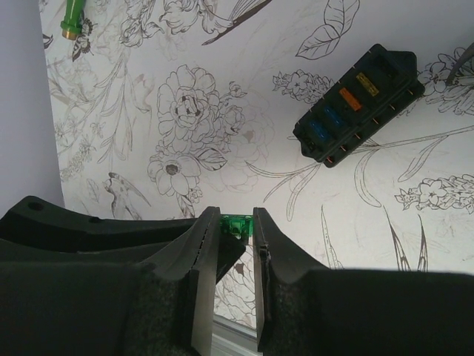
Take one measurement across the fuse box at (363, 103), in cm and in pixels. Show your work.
Actual size ≈ 10.6 cm
Edges: (311, 157), (413, 54)
Size in the image = sqrt((413 - 311)^2 + (157 - 54)^2) = 145 px
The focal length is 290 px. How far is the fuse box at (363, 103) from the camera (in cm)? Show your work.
Depth = focal length * actual size / size in the image = 290 * 10.6 / 145 = 21.2 cm
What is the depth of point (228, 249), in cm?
15.0
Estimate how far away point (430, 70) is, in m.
0.212
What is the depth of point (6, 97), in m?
0.532
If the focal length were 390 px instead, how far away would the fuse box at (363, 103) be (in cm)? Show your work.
Depth = focal length * actual size / size in the image = 390 * 10.6 / 145 = 28.5 cm
